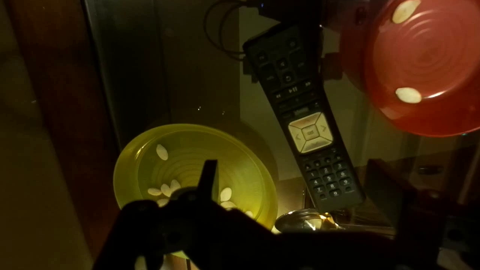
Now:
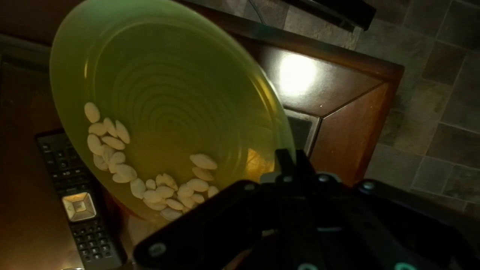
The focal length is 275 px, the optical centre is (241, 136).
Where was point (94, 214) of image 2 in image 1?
[330, 140]
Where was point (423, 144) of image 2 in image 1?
out of view
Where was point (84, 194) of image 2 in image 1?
[317, 115]
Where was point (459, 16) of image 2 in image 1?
out of view
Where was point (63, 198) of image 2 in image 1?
[290, 124]
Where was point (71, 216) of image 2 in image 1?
[301, 147]
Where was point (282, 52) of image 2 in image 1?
out of view
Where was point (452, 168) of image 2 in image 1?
out of view
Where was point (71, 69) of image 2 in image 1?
out of view
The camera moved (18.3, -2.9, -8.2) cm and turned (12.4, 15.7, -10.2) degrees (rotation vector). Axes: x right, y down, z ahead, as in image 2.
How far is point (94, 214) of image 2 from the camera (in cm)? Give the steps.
In image 1: (330, 140)
Lens distortion: small
Corrected for the turn = (330, 140) rotated by (-12.4, -15.7, 10.2) degrees = (246, 208)
Shift in x = 246 - 94 = 152 px
Pixels from centre = 246 - 241 = 5 px
Depth = (focal length × move right - pixels from centre × move ahead) / shift = (275 × 18.3 - 5 × (-8.2)) / 152 = (5032.5 - (-41)) / 152 = 5073.5 / 152 = 33.4 cm
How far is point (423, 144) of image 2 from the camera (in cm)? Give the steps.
In image 1: out of view, so can't triangulate
Estimated depth ≈ 119.8 cm
